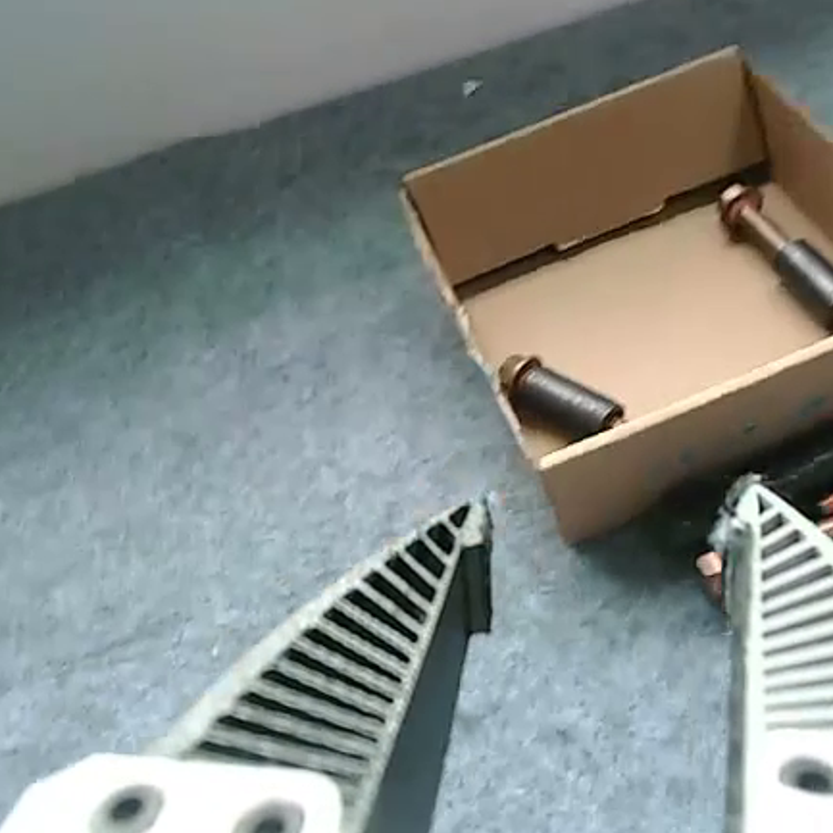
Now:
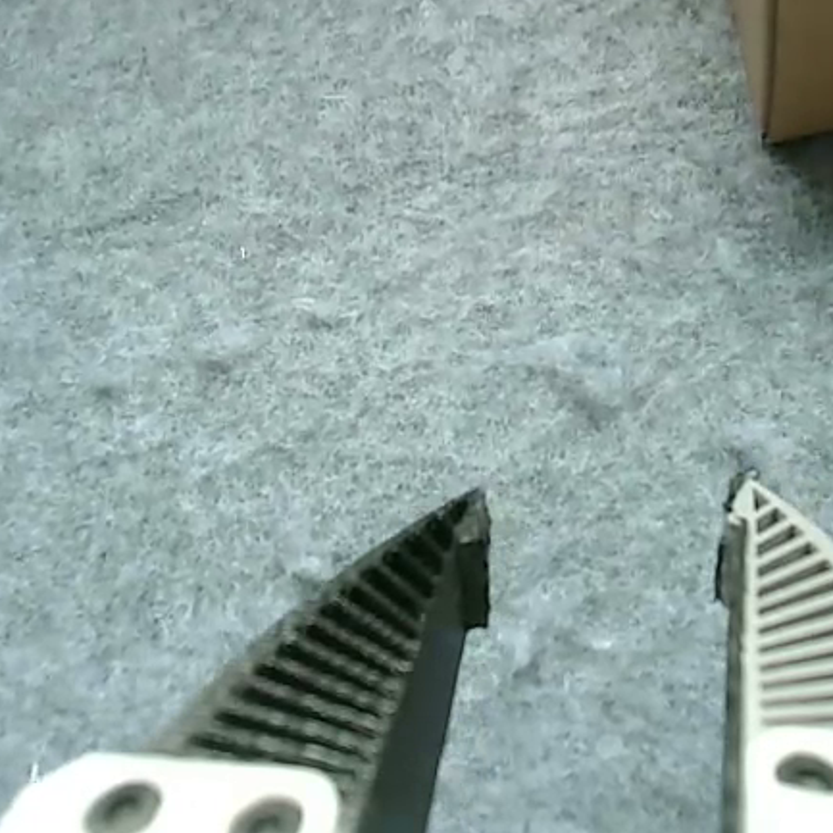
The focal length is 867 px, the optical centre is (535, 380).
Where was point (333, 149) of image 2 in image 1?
[272, 571]
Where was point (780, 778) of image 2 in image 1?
on the gripper
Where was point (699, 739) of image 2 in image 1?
out of view
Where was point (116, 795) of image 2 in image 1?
on the gripper
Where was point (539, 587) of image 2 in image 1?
out of view
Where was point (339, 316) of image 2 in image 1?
hidden
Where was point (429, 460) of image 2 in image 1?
hidden
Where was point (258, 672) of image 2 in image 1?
on the gripper
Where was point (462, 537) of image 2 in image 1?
on the gripper
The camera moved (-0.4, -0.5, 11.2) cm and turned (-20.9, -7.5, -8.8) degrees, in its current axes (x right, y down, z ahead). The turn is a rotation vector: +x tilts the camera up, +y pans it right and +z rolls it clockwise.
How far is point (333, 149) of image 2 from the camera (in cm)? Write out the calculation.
Same point in image 1: (272, 571)
Lens distortion: small
With the camera's turn undone = (272, 571) rotated by (20.9, 7.5, 8.8) degrees = (393, 218)
Shift in y = 218 - 149 = 69 px
Pixels from centre = 218 - 380 = -162 px
Depth = (focal length · move down - pixels from centre · move ahead) / shift = (867 · (-0.5) - (-162) · 11.2) / 69 = (-433.5 - (-1814.4)) / 69 = 1380.9 / 69 = 20.0 cm
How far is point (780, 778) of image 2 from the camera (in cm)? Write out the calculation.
Same point in image 1: it moves with the camera, so can't triangulate
Depth ≈ 7.7 cm
